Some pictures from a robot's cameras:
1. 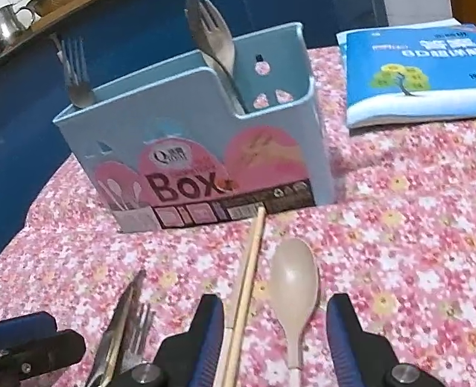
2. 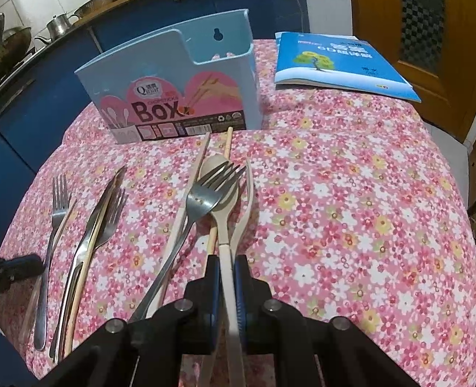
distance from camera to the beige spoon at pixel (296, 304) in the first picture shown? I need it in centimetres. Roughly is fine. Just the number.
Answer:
19
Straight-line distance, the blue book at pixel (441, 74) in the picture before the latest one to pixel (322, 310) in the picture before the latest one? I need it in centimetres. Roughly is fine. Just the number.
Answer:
27
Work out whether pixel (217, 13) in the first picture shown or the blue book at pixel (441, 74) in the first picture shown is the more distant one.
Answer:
blue book at pixel (441, 74) in the first picture shown
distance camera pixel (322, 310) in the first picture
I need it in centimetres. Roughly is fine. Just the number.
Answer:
18
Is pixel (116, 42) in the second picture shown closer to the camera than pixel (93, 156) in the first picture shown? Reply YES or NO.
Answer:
NO
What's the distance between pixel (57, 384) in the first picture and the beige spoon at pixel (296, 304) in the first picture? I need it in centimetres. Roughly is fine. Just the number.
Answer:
17
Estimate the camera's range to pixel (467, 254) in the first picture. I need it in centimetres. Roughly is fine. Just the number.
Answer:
17
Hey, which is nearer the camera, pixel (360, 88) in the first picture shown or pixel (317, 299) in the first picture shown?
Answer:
pixel (317, 299) in the first picture shown
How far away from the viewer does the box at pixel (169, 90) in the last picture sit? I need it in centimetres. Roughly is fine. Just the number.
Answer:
18
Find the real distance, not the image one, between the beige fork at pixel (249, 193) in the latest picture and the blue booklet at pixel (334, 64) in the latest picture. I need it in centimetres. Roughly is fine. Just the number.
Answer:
25
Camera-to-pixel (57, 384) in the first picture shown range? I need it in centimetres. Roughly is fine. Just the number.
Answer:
20
